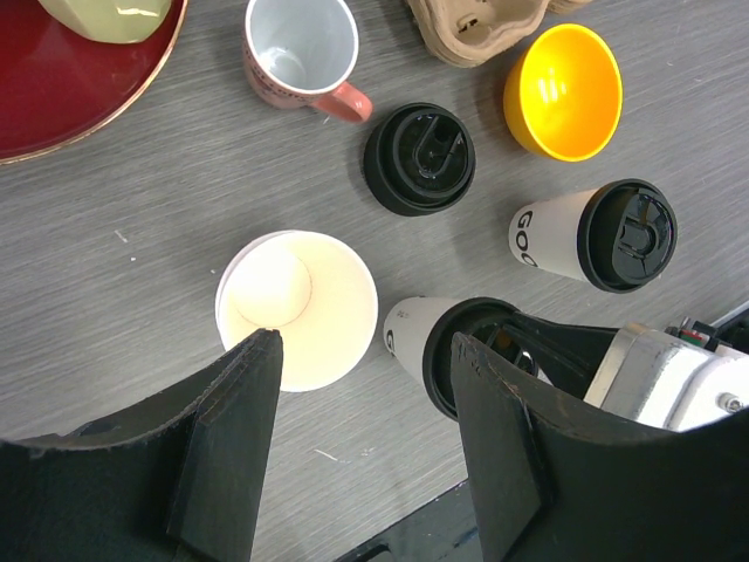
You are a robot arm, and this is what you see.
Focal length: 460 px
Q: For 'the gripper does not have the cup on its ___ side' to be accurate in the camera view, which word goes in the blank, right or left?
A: Right.
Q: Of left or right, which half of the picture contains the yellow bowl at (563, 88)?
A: Right.
